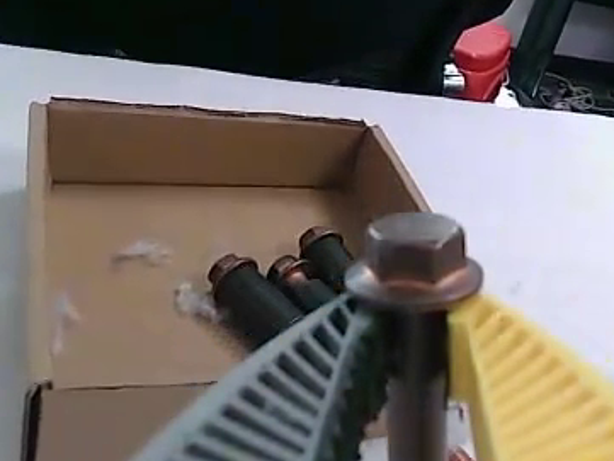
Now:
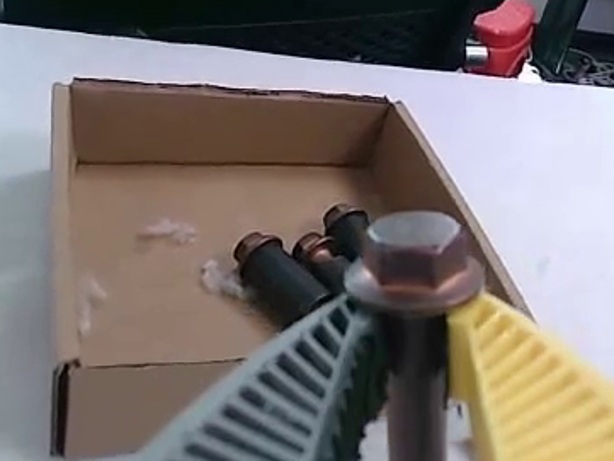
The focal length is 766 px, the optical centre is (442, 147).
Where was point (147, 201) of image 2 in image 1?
[121, 222]
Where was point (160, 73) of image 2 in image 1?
[139, 94]
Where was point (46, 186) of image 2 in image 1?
[21, 204]
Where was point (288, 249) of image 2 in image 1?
[263, 271]
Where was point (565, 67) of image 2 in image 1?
[541, 91]
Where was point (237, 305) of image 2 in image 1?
[210, 328]
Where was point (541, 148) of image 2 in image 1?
[516, 173]
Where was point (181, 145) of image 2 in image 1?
[157, 166]
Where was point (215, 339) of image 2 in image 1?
[188, 361]
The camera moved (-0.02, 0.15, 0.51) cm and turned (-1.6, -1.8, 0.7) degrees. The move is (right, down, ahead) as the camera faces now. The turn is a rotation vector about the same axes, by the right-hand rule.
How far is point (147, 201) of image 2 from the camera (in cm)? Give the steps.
Match in image 1: (121, 222)
Lens distortion: small
Corrected for the turn = (121, 222) rotated by (1.6, 1.8, -0.7) degrees = (150, 203)
Disparity in x = 150 - 147 = 3 px, too small to triangulate
Depth by eye ~ 34.7 cm
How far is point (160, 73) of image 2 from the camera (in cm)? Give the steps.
Match in image 1: (139, 94)
Lens distortion: small
Corrected for the turn = (139, 94) rotated by (1.6, 1.8, -0.7) degrees = (165, 77)
Disparity in x = 165 - 160 = 5 px, too small to triangulate
Depth by eye ~ 45.4 cm
